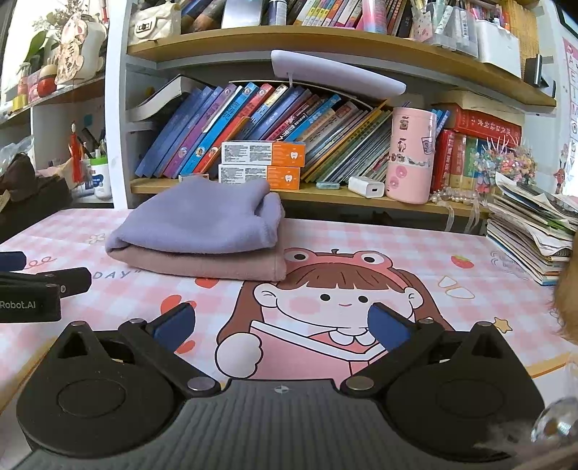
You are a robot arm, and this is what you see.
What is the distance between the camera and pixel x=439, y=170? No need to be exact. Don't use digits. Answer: Eighteen inches.
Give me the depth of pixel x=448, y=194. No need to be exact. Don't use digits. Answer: Eighteen inches.
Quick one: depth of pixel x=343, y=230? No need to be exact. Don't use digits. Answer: Sixteen inches.
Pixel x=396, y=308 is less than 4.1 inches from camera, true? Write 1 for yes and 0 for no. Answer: 0
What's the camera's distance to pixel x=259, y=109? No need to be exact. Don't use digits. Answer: Eighteen inches.
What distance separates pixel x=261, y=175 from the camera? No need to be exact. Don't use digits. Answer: Eighteen inches.
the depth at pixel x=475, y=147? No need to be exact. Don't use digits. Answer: Seventeen inches.
